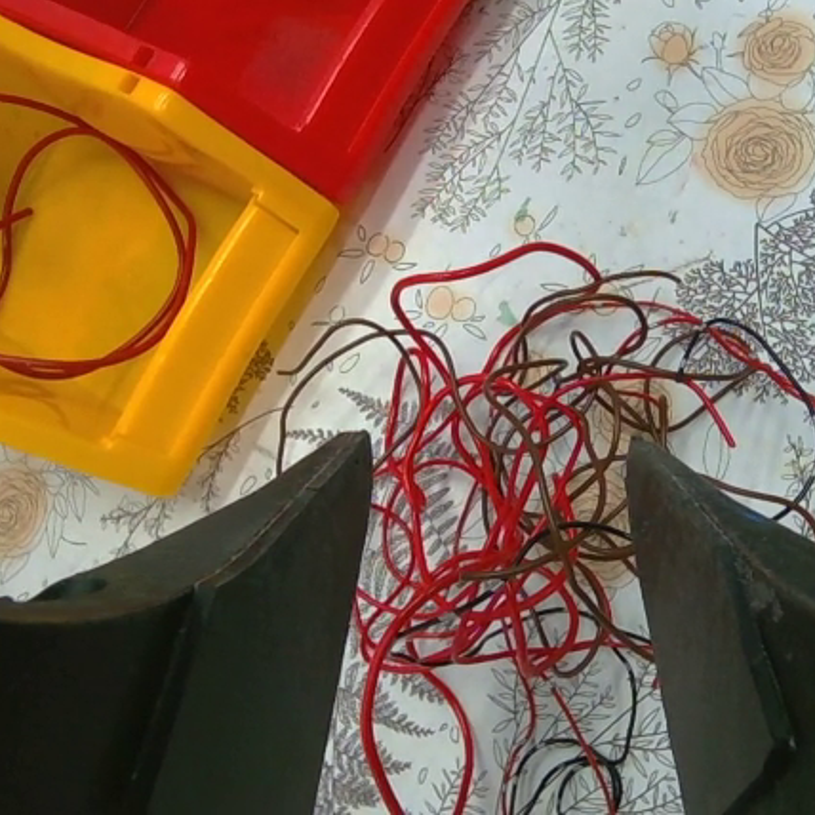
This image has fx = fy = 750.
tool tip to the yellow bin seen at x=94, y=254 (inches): 10.0
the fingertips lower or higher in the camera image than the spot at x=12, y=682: higher
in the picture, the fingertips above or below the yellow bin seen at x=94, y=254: below
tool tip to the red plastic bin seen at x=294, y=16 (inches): 10.4
